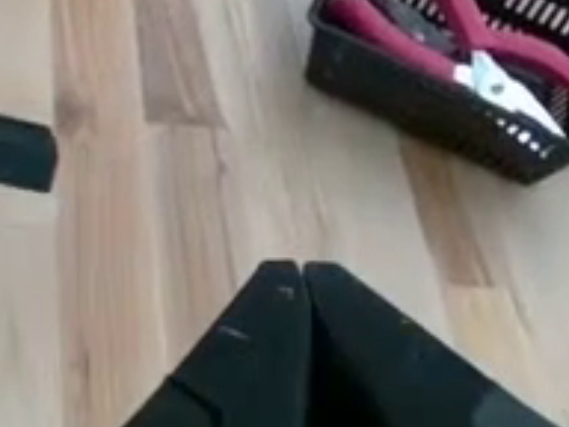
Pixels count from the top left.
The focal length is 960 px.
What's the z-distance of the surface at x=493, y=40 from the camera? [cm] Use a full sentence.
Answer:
The surface at x=493, y=40 sits 49.6 centimetres from the camera.
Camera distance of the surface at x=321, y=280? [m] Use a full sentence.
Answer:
Seen from the camera, the surface at x=321, y=280 lies at a depth of 0.102 metres.
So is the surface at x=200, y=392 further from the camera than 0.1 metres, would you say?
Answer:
no
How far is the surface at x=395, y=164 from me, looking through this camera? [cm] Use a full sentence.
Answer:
The distance from the camera to the surface at x=395, y=164 is 49.0 centimetres.
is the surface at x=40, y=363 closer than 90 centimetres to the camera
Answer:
yes
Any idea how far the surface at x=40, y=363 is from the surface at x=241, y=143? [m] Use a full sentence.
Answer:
A straight line from the surface at x=40, y=363 to the surface at x=241, y=143 would be 0.149 metres long.
